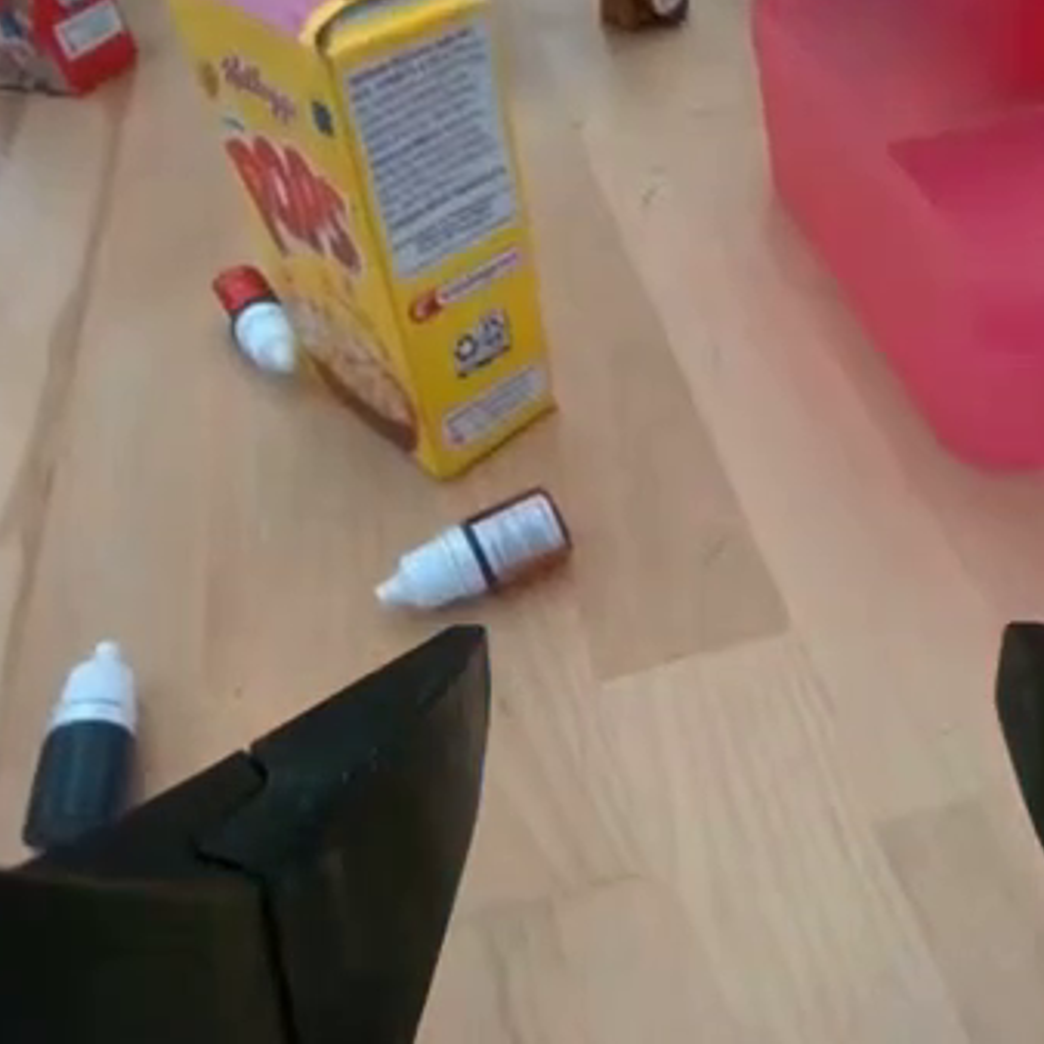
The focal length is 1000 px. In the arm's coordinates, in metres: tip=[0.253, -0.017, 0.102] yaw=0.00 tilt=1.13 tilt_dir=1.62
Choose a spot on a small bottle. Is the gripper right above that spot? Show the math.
Small bottle: pixel (505, 545)
Where the gripper would land: (763, 997)
Offset right in the image ≈ -0.055 m
Offset up in the image ≈ 0.098 m
Image right, in the arm's axes = (cos(yaw), sin(yaw)) = (cos(0.00), sin(0.00)) = (1.000, 0.000)
Image up, in the arm's axes = (-sin(yaw), cos(yaw)) = (0.000, 1.000)
Move = offset right × image right + offset up × image up = -0.055 × (1.000, 0.000) + 0.098 × (0.000, 1.000) = (-0.055, 0.098) m
New position = tip + move = (0.253, -0.017) + (-0.055, 0.098) = (0.198, 0.081) m
Length of the move = √((-0.055)² + 0.098²) = 0.112 m
Lined up (within 0.02 m)? 0.112 ≥ 0.02, so no
